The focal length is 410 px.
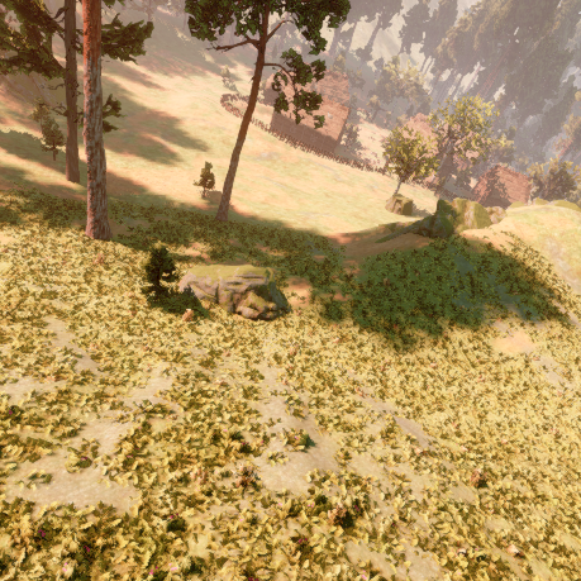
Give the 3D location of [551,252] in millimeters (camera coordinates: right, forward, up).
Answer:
(22974, 33959, 3308)

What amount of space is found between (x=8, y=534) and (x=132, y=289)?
16.3 metres

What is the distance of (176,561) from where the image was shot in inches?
338

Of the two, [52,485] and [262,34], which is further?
[262,34]

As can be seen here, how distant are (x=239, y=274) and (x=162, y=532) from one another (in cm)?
1682

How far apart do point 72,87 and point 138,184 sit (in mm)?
10316

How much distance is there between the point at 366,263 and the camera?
33.0 metres

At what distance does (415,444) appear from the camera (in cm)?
1533

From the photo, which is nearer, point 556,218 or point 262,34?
point 262,34

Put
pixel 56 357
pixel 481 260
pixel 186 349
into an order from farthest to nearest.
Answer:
pixel 481 260
pixel 186 349
pixel 56 357

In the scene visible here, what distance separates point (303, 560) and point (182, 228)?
96.9 ft

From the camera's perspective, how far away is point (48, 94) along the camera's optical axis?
5287 cm

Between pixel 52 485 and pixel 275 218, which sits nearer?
pixel 52 485

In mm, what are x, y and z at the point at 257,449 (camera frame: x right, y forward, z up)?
(-1039, 12955, -5247)

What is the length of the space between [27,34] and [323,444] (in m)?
36.0

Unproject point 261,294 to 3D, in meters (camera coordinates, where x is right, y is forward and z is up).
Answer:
(-1.64, 24.87, -0.33)

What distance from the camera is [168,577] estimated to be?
8.23 meters

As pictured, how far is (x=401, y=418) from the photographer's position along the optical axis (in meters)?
17.7

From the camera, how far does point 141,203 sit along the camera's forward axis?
38386mm

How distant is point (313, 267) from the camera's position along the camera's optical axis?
32022 mm

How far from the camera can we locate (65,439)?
39.2 ft

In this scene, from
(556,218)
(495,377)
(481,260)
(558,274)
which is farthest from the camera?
(556,218)

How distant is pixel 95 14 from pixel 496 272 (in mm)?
28733
